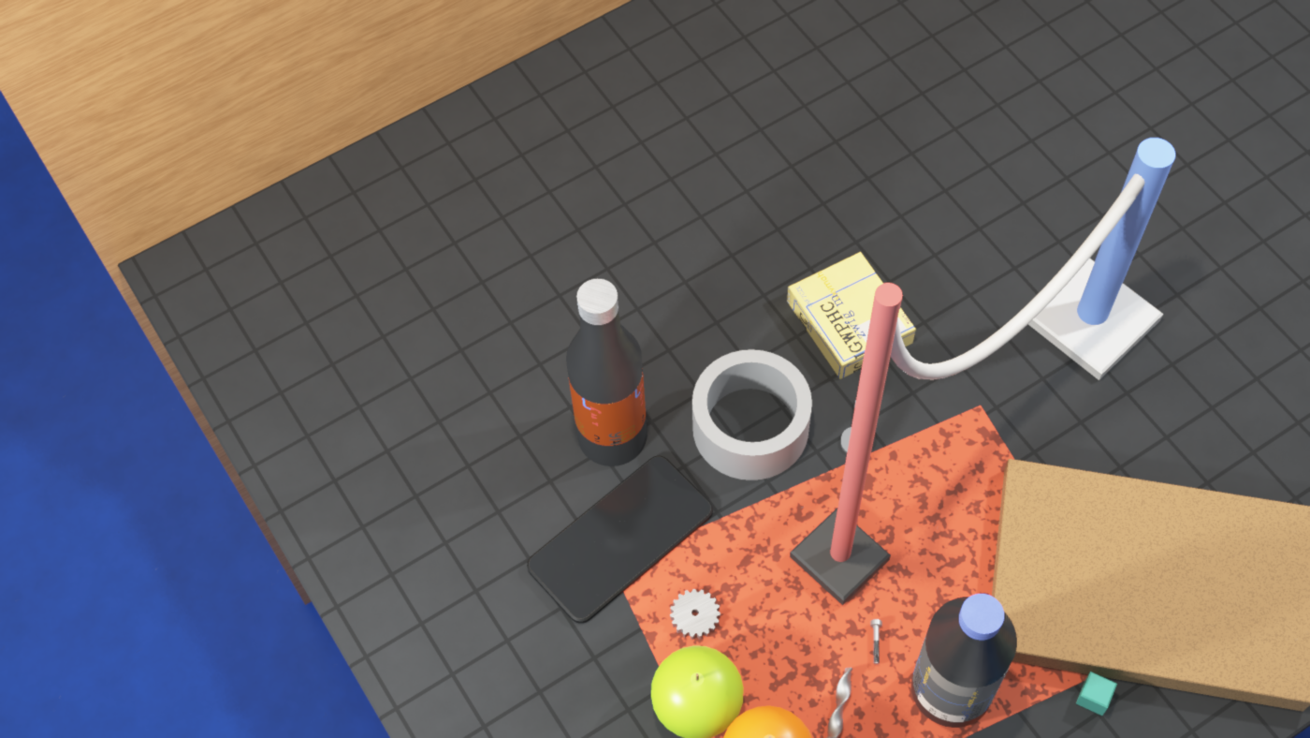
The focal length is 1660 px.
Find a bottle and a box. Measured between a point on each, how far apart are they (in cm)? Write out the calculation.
Bottle: pixel (606, 379), depth ≈ 129.2 cm
Box: pixel (1157, 583), depth ≈ 133.1 cm
Offset across the image ≈ 47.0 cm
Depth offset = 133.1 − 129.2 = 3.9 cm
Distance = √(offset across the image² + depth offset²) = √(47.0² + 3.9²) = 47.2 cm
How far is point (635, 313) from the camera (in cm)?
149.3
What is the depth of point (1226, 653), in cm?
130.2
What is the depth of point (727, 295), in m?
1.499
